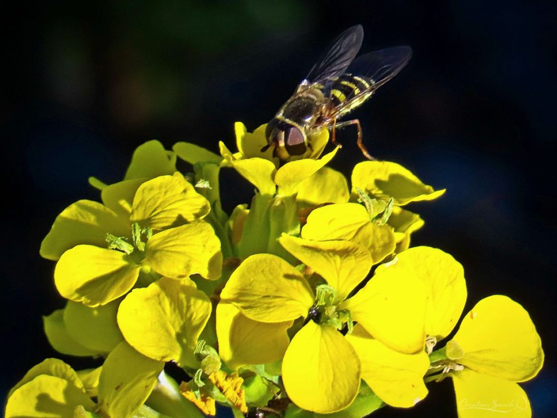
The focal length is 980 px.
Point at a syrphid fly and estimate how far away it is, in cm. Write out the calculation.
Pixel: (332, 93)
Opposite edges: (262, 150), (408, 47)
Size in the image = √((408 - 262)² + (150 - 47)²) = 179 px
True size ≈ 1.1 cm
Depth = focal length · true size / size in the image = 980 · 1.1 / 179 = 6.0 cm
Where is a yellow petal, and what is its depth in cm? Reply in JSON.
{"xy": [268, 289], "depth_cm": 4.5}
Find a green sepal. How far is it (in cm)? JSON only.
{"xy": [256, 227], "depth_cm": 5.2}
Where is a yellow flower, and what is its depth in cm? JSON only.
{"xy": [323, 314], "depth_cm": 4.7}
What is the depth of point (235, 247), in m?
0.053
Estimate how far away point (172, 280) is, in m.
0.047
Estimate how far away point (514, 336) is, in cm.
4.9
